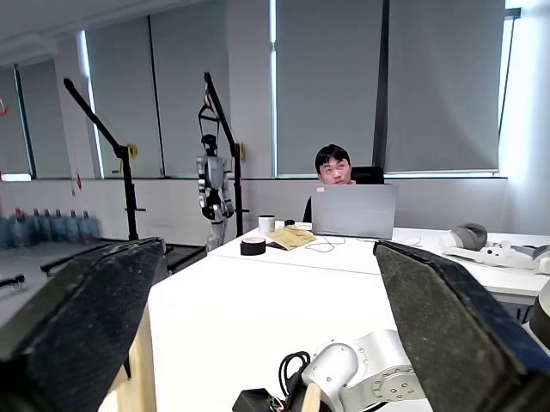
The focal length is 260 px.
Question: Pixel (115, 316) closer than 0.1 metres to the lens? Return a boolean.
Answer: True

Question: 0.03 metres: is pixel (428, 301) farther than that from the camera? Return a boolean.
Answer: True

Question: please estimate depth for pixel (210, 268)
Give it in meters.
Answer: About 0.727 metres

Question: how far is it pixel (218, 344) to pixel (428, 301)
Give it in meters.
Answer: About 0.430 metres

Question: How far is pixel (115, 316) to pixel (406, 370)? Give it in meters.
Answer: About 0.261 metres

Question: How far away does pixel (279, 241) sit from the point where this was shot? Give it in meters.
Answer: About 0.938 metres

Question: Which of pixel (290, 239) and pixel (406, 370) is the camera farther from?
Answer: Pixel (290, 239)

